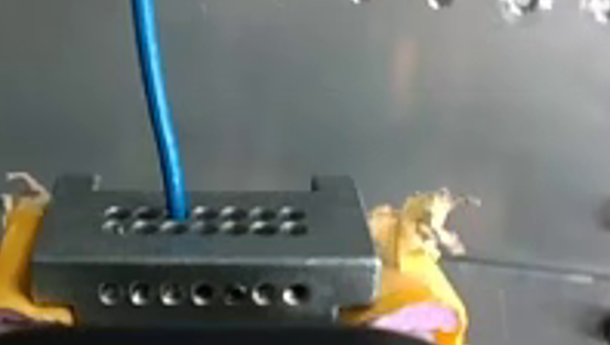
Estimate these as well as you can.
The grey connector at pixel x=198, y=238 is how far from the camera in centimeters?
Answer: 11.6
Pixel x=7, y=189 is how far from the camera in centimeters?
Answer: 26.3
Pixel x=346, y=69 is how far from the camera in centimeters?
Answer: 24.7
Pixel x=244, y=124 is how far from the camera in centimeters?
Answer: 25.3
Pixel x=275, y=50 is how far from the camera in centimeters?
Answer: 24.7
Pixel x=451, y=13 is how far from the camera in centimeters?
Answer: 24.2
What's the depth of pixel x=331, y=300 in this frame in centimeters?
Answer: 11.5
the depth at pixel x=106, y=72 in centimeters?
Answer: 25.2
